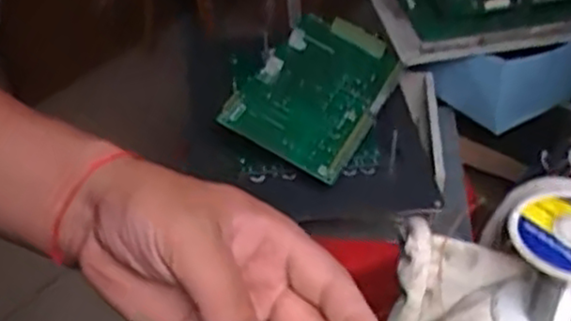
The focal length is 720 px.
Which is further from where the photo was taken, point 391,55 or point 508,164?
point 508,164

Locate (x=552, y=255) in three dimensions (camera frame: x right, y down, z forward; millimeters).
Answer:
(128, 45, 337)

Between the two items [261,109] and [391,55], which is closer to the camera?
[261,109]

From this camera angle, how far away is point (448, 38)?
0.769m

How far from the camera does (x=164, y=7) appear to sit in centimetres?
160.6

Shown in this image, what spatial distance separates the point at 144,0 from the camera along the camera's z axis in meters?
1.610

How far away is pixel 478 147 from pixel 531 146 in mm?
64

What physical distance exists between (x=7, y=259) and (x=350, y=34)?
26.25 inches

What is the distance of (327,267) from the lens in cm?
32.5

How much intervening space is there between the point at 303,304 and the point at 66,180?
0.131m

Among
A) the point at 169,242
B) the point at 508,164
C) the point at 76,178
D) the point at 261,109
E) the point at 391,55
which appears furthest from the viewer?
the point at 508,164

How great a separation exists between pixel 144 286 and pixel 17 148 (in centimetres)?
10.0

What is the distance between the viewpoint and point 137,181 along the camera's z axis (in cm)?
33.9

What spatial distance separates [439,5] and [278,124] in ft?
0.941

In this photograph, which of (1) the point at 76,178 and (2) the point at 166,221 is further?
(1) the point at 76,178

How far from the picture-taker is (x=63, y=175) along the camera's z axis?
35.6 centimetres

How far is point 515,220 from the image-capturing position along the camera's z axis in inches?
13.95

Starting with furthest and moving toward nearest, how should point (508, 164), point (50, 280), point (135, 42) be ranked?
1. point (135, 42)
2. point (50, 280)
3. point (508, 164)

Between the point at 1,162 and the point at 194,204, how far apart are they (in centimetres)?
11.6

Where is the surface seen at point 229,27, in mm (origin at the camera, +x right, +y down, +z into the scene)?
(-111, -265, 1443)

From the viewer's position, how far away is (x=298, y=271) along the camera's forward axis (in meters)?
0.330

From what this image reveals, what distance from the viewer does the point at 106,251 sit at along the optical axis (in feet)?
1.110

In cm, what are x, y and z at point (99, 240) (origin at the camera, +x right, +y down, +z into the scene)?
(-8.7, 3.8, 34.0)
